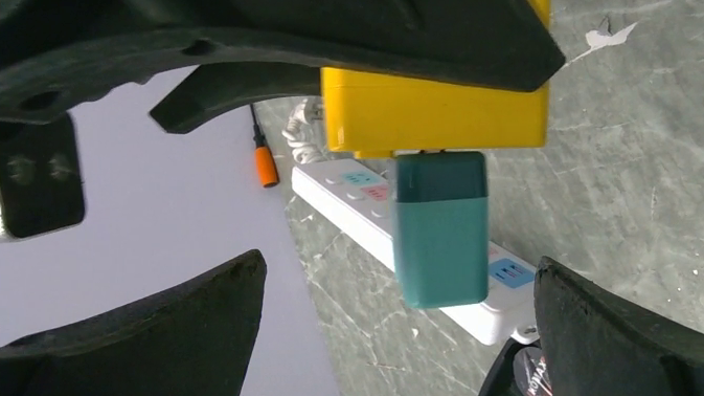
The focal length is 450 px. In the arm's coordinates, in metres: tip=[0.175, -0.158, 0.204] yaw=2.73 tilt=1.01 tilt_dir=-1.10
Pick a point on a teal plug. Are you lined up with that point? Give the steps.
Teal plug: pixel (439, 231)
Where the gripper would land if it went straight down: (664, 176)
Gap right in the image ~ 0.022 m (measured parallel to the ground, though from here the point appears left of the landing spot)
Gap up in the image ~ 0.019 m (measured parallel to the ground, though from here the point appears below the landing spot)
Image right, in the arm's axes = (cos(yaw), sin(yaw)) = (cos(2.73), sin(2.73)) = (-0.916, 0.400)
Image up, in the arm's axes = (-sin(yaw), cos(yaw)) = (-0.400, -0.916)
Move = gap right * image right + gap up * image up = 0.022 * (-0.916, 0.400) + 0.019 * (-0.400, -0.916) = (-0.028, -0.009) m
Goal = tip + move = (0.175, -0.158) + (-0.028, -0.009) = (0.147, -0.167) m
Length of the move = sqrt((-0.028)**2 + (-0.009)**2) = 0.029 m
Lined up (within 0.02 m)? 0.029 >= 0.02, so no
